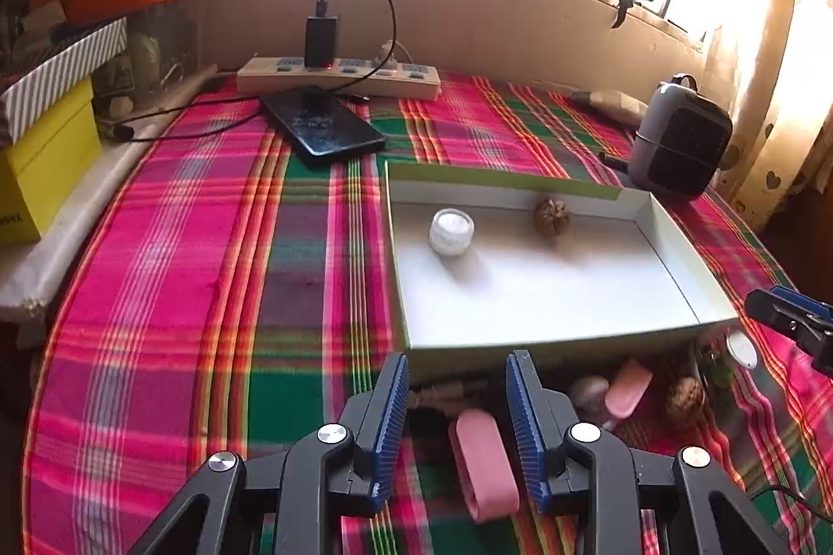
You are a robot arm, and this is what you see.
If I poke the right side of the power strip at (263, 75), as seen in the image, does it move closer to the walnut at (552, 215)?
No.
If the photo is revealed on screen with a downward wipe, which of the walnut at (552, 215) or the dark phone at (320, 128) shows up first?
The dark phone.
After turning the printed photo 180 degrees, which side of the walnut at (552, 215) is the power strip at (263, 75) on, left or right?
Right.
